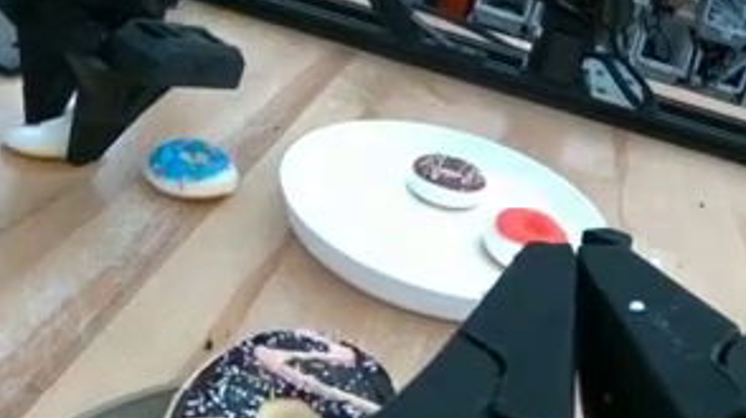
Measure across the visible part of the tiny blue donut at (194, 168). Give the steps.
Real span ≈ 4.9 cm
Edges: (143, 168), (237, 168)
Span in pixels = 237 - 143 = 94 px
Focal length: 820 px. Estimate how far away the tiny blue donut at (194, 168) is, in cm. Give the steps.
Distance = focal length × real span / span in pixels = 820 × 4.9 / 94 = 42.7 cm
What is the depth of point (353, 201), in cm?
45.7
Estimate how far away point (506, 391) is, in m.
0.064
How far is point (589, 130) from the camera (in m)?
0.692
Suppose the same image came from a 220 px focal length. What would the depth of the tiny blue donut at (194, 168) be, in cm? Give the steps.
Distance = focal length × real span / span in pixels = 220 × 4.9 / 94 = 11.5 cm
